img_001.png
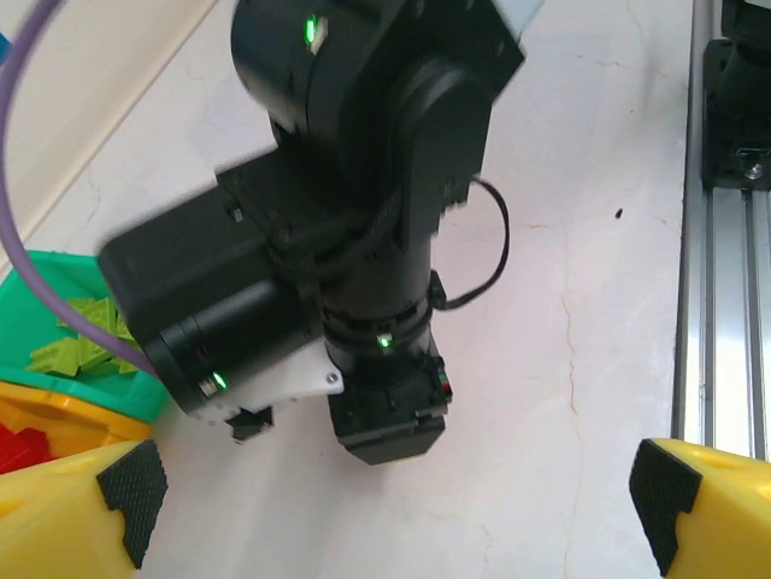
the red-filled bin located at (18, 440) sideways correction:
left by 31.2 cm
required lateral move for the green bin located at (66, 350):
left
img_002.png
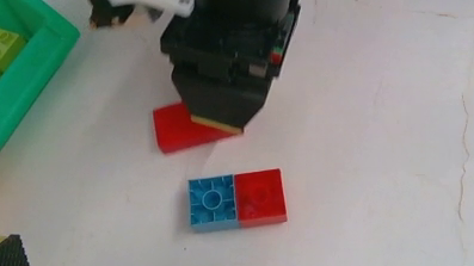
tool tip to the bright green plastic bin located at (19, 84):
31.2 cm
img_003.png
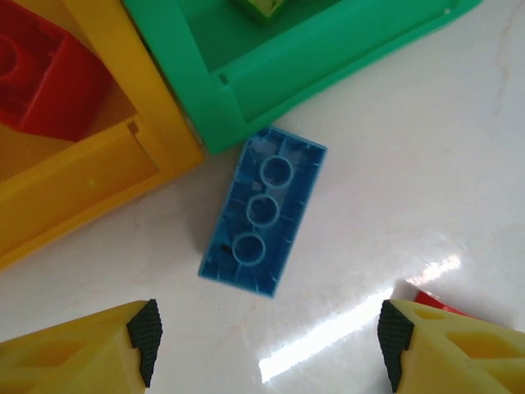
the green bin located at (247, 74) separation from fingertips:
7.2 cm
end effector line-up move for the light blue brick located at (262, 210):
left by 0.2 cm, up by 1.1 cm
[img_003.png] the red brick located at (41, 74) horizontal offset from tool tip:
left by 6.8 cm
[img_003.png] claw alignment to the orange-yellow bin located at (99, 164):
left by 5.0 cm, up by 3.9 cm
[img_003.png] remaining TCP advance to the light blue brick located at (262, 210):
4.4 cm
